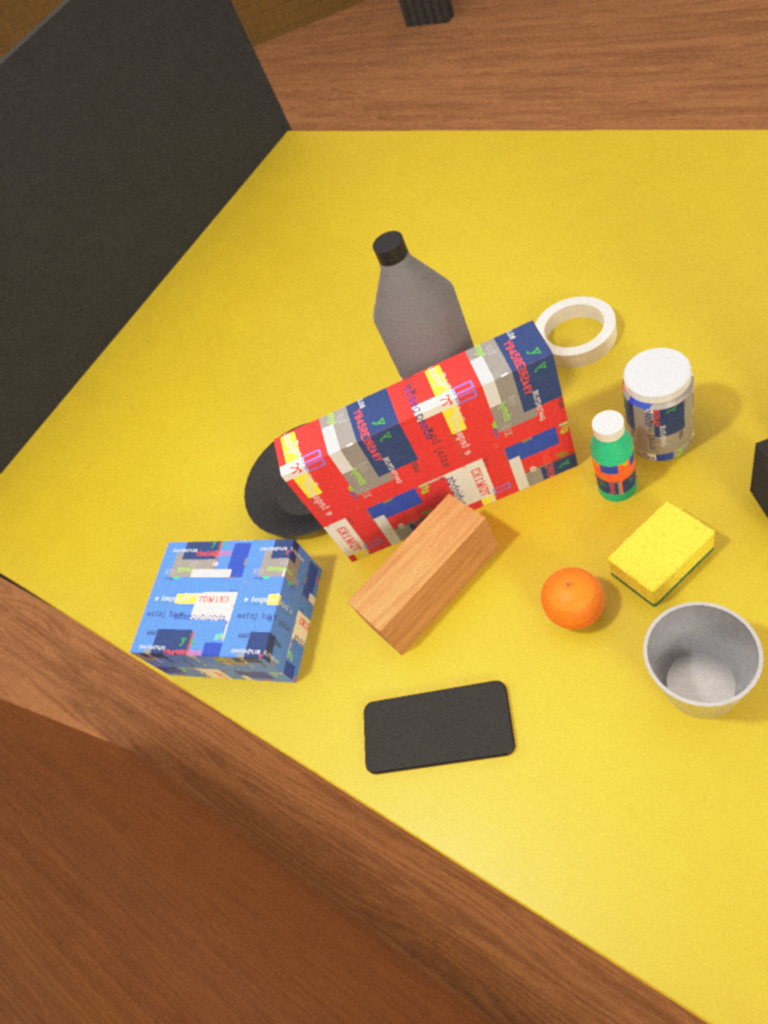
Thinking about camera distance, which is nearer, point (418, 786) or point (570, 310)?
point (418, 786)

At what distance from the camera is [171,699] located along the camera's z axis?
5.648 ft

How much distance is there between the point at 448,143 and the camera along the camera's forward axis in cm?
127.6

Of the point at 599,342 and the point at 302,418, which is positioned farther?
the point at 302,418

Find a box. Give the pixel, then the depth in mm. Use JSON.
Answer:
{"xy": [230, 610], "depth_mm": 795}

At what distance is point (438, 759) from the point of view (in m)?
0.701

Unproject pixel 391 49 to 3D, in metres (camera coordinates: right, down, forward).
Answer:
(0.033, -2.015, 3.095)

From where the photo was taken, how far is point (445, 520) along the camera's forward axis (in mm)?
771

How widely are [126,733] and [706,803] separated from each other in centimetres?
145.2

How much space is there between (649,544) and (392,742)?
1.075ft

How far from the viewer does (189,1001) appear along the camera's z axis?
593mm

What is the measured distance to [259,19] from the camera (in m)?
3.529

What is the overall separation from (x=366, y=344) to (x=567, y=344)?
0.302m

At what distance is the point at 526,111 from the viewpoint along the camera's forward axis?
249.7 centimetres

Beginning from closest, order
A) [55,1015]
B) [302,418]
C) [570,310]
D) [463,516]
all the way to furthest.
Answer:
[55,1015], [463,516], [570,310], [302,418]

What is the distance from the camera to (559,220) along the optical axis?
1.065 meters

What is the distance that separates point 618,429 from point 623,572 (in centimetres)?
14.2

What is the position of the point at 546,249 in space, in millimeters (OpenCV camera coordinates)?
(238, -385, 1042)
